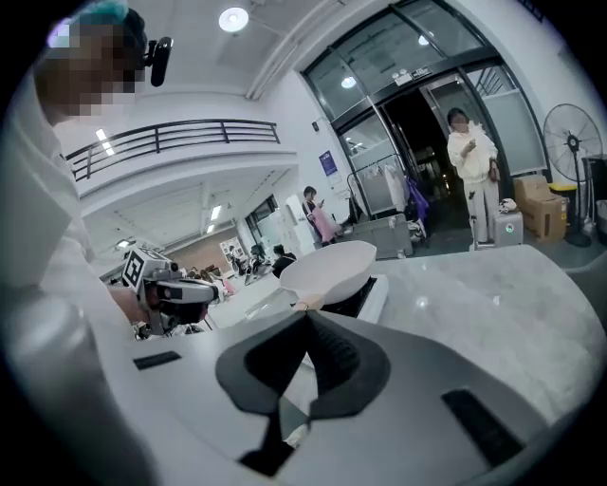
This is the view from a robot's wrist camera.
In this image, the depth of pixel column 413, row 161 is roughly 193.8 centimetres.
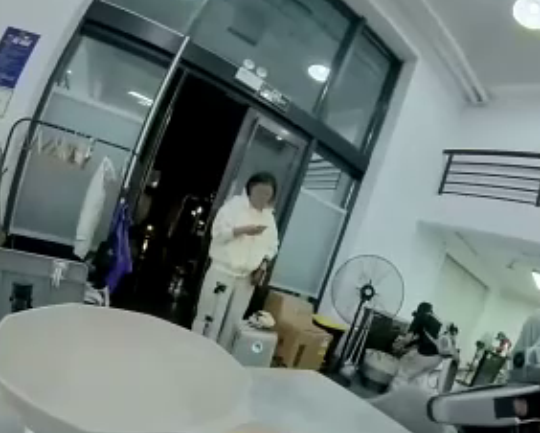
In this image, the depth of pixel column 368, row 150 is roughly 400.8 centimetres.
